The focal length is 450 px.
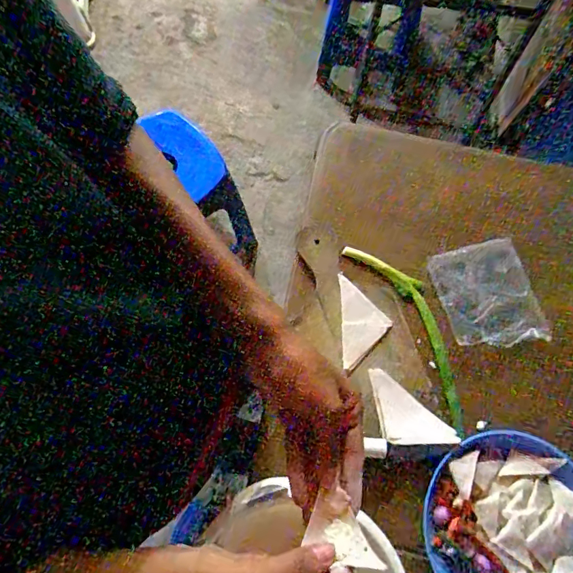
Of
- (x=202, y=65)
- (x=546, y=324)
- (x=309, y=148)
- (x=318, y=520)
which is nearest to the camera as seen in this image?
(x=318, y=520)

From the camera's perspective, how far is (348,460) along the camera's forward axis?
13.14 inches

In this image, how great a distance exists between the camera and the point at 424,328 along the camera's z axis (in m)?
0.645

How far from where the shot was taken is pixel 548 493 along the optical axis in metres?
0.570

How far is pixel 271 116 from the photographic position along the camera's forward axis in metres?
1.563

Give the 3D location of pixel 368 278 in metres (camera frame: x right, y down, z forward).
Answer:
(0.120, -0.011, 0.656)

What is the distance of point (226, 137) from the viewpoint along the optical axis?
1552 millimetres

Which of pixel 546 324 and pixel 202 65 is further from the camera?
pixel 202 65

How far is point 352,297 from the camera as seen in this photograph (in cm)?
64.2

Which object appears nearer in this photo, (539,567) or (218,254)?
(218,254)

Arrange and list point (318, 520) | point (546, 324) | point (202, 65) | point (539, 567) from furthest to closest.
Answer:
point (202, 65) → point (546, 324) → point (539, 567) → point (318, 520)

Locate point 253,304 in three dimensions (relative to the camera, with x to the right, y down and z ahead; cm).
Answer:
(-2.5, 1.4, 33.8)

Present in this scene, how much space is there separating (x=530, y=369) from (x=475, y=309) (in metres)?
0.112

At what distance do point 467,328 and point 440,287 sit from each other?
0.070m

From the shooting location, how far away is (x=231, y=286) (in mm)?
339

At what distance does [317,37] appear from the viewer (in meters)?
1.642

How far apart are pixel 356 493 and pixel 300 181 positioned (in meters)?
1.237

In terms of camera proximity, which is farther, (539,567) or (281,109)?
(281,109)

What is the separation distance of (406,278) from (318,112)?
40.37 inches

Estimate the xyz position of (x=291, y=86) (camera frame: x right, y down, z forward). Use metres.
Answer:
(0.018, -0.721, 1.608)

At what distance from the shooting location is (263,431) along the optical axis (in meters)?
0.337

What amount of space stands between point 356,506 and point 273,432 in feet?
0.267

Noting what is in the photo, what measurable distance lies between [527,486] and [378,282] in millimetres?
324
